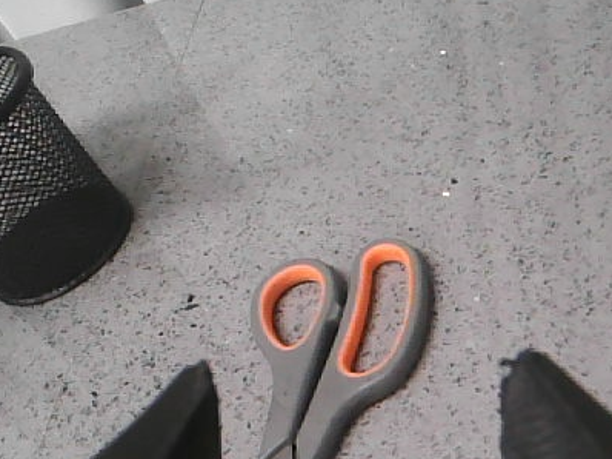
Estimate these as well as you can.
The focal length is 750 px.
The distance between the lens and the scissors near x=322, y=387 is 282 mm.
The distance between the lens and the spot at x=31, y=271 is 380 mm.
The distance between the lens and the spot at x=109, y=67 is 542 mm.
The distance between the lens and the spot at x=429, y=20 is 438 mm.
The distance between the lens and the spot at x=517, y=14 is 410 mm.
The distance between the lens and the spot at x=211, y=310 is 345 mm.
